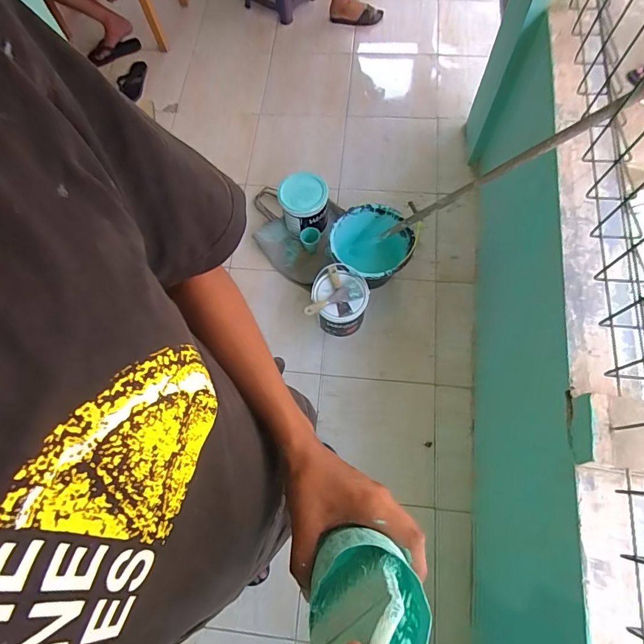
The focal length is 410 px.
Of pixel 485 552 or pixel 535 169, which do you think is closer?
pixel 485 552

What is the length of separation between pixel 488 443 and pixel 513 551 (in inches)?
12.51

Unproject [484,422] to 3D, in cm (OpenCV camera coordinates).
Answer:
(55.0, 34.2, 140.4)

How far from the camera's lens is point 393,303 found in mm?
1534

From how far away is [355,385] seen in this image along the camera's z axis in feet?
4.720

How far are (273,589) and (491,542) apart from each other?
26.87 inches

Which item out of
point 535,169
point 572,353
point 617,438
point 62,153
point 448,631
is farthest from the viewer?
point 535,169

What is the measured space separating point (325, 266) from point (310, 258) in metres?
0.263

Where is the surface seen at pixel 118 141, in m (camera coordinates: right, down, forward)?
(-0.131, -0.116, 0.266)

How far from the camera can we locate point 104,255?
0.678 feet

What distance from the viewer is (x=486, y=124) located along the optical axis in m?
1.659

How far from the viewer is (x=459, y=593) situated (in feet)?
4.055

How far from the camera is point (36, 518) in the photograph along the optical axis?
189 mm

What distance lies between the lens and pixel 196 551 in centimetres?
28.6

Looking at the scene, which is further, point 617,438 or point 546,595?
point 546,595

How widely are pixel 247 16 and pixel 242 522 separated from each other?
8.706 ft

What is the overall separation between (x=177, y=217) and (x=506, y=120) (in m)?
1.600

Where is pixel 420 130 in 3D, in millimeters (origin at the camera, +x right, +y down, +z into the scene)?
(410, -797, 1761)

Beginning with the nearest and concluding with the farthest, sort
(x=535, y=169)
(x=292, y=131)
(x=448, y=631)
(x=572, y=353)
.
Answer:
(x=572, y=353) < (x=448, y=631) < (x=535, y=169) < (x=292, y=131)

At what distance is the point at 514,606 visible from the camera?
116.8 centimetres

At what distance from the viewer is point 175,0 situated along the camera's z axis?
224.3 cm

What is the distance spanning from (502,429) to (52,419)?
141.9 cm

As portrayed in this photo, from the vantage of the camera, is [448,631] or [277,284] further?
[277,284]
